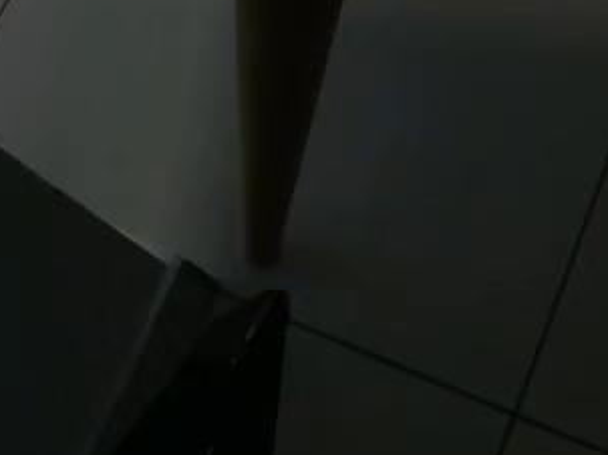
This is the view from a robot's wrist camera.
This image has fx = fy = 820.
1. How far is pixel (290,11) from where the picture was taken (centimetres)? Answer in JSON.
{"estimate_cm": 35.4}
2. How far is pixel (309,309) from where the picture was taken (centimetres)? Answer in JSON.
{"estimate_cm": 72.0}
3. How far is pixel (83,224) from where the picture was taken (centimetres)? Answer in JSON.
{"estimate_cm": 50.8}
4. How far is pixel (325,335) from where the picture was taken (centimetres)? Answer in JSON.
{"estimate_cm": 71.2}
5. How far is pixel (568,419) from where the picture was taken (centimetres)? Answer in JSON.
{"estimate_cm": 65.9}
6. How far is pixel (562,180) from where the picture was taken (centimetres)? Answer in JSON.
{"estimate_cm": 71.3}
